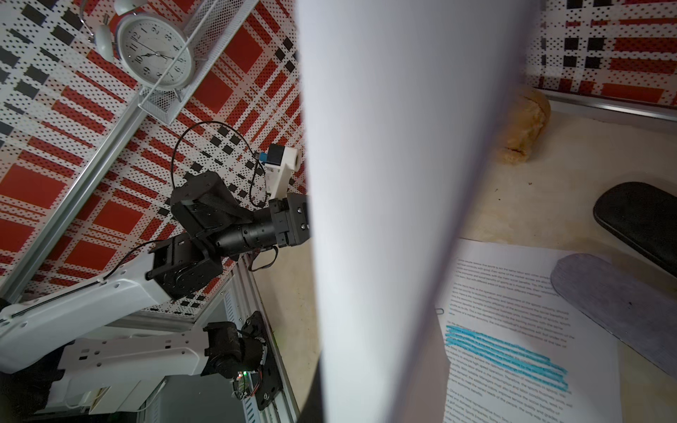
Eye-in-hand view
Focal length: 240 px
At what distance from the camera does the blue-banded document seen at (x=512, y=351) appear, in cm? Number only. 32.3
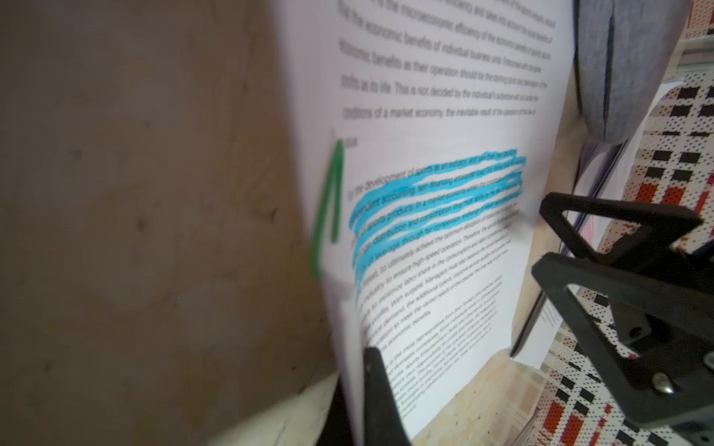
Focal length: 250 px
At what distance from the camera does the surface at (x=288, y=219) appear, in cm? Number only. 6.8
